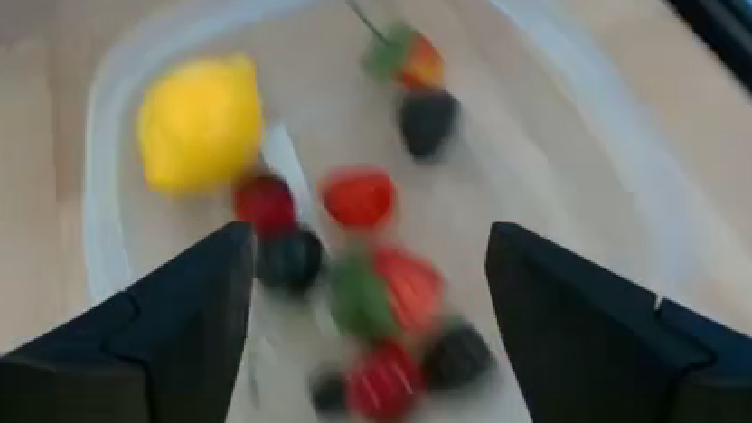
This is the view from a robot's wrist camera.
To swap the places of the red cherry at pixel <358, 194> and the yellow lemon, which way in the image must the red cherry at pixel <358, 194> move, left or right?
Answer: Left
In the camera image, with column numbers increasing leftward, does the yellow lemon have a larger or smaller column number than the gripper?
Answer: Larger
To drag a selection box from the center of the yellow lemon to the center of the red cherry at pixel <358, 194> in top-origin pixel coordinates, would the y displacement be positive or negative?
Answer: Positive
